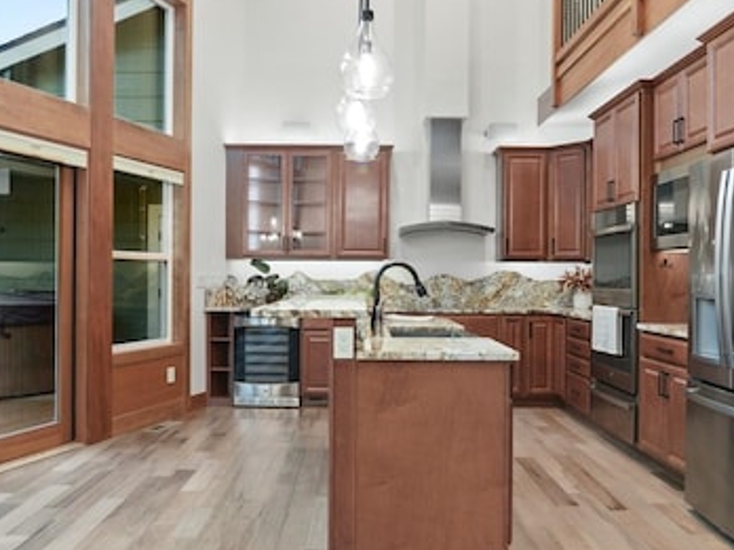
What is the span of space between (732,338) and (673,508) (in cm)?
113

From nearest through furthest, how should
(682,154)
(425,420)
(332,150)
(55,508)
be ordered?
(425,420), (55,508), (682,154), (332,150)

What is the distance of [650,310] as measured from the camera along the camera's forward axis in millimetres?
4881

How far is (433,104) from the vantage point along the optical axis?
7.04 meters

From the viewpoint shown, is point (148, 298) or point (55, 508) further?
point (148, 298)

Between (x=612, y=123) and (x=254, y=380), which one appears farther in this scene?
(x=254, y=380)

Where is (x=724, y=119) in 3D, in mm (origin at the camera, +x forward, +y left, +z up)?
(3474, -1781, 779)

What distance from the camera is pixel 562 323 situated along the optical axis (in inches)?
258

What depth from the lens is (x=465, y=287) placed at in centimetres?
728

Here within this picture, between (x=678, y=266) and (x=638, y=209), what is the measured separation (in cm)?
51

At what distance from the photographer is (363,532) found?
2.88m

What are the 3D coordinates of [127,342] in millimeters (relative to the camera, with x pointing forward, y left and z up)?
(5706, 1906, -532)

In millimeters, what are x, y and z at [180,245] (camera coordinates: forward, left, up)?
(6286, 1647, 267)

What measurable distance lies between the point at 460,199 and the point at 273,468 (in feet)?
12.0

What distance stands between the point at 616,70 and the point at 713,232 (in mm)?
1820

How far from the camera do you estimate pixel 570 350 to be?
6338mm

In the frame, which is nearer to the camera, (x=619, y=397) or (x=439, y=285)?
(x=619, y=397)

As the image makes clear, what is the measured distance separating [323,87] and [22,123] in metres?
3.62

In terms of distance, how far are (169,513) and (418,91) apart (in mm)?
5156

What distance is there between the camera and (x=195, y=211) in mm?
6496

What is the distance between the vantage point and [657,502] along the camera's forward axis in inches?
153

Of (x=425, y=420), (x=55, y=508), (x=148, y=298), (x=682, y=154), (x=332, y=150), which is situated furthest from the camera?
(x=332, y=150)

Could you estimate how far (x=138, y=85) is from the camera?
5835 mm
